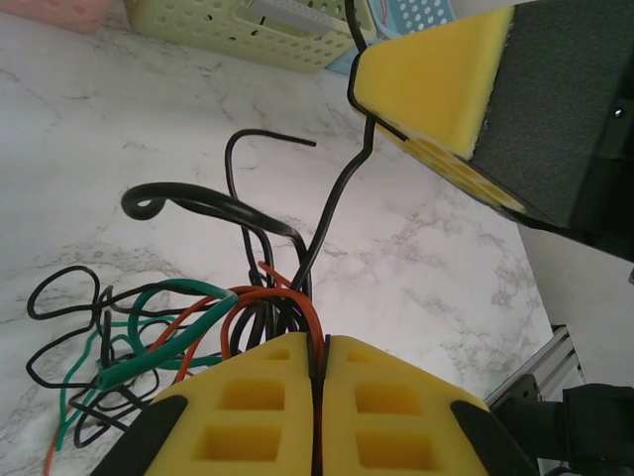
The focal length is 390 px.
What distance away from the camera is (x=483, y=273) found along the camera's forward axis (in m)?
0.550

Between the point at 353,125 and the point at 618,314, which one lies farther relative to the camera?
the point at 618,314

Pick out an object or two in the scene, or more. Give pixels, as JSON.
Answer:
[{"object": "red cable", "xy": [300, 299]}]

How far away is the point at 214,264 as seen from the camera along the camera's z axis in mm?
284

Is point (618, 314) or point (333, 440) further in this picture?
point (618, 314)

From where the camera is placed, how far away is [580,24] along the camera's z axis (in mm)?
85

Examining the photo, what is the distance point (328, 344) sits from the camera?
84mm

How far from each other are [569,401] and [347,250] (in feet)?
0.969

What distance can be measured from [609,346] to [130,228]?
0.775 m

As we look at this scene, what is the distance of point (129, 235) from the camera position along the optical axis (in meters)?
0.251

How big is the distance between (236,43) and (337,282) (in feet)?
0.749

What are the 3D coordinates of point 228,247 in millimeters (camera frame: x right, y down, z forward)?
(-66, 8, 296)

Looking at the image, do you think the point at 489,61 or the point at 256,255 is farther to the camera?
the point at 256,255

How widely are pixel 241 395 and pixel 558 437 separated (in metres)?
0.474

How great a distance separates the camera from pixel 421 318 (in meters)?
0.428

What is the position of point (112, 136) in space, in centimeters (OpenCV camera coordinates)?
(-13.8, -6.8, 26.1)

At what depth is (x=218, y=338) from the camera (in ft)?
0.890

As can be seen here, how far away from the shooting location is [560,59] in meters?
0.087
